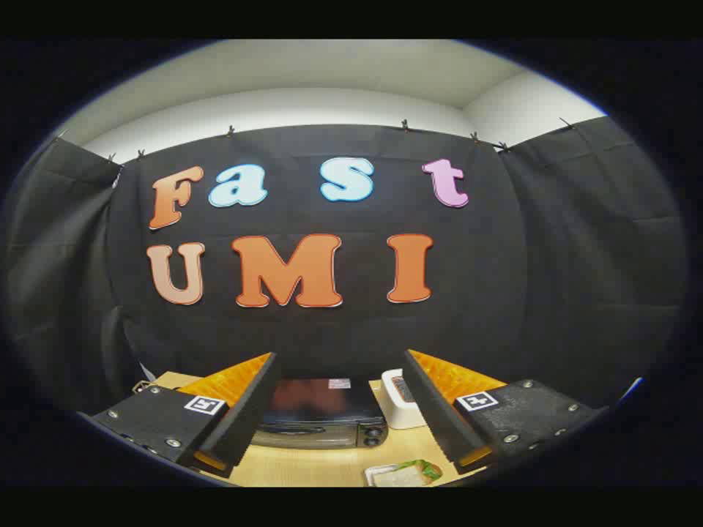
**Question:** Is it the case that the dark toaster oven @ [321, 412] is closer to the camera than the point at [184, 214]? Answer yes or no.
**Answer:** yes

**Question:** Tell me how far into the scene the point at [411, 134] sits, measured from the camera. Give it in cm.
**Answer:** around 89.6 centimetres

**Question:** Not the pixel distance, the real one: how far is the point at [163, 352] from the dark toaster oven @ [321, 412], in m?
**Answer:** around 0.880 metres

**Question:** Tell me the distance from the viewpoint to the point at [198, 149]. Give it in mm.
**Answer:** around 806 millimetres

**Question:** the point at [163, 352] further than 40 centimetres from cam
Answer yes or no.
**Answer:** yes

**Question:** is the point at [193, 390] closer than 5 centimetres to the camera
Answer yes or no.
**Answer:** no

